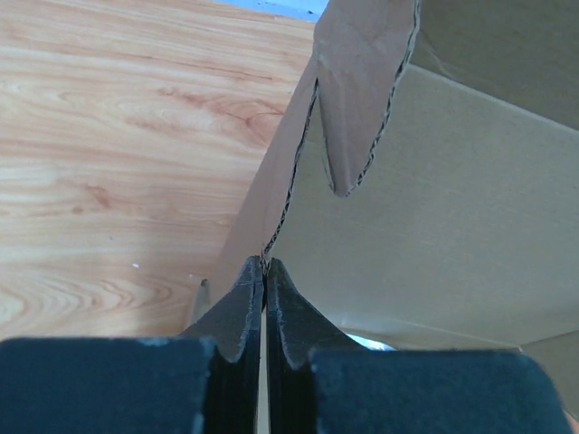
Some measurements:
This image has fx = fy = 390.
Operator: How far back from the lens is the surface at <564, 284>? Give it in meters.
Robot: 0.261
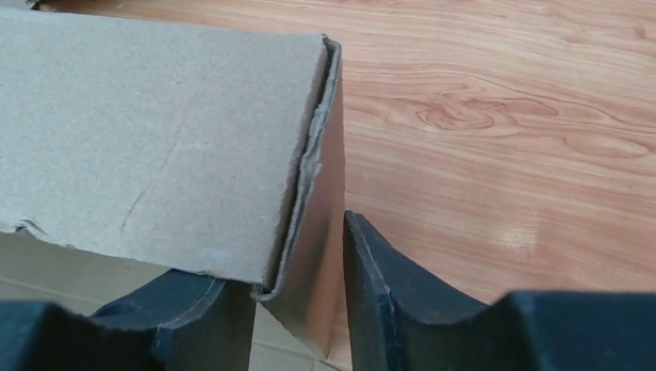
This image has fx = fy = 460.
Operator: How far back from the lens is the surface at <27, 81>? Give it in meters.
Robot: 0.104
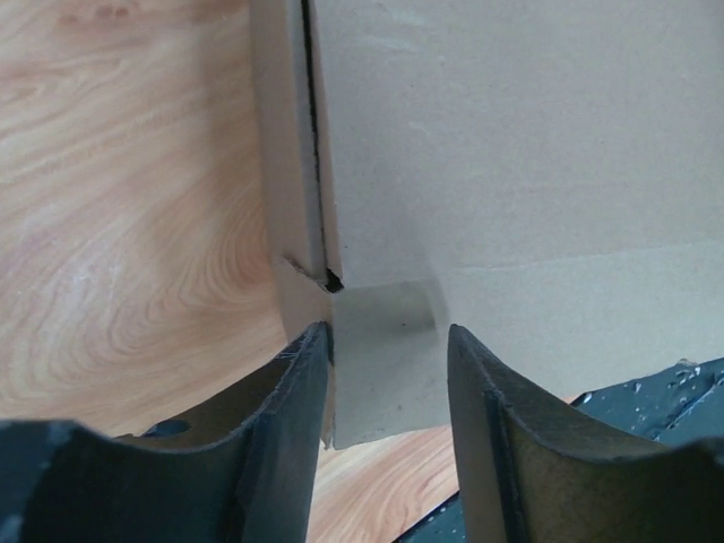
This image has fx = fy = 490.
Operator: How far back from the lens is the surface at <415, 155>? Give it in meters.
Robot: 0.144
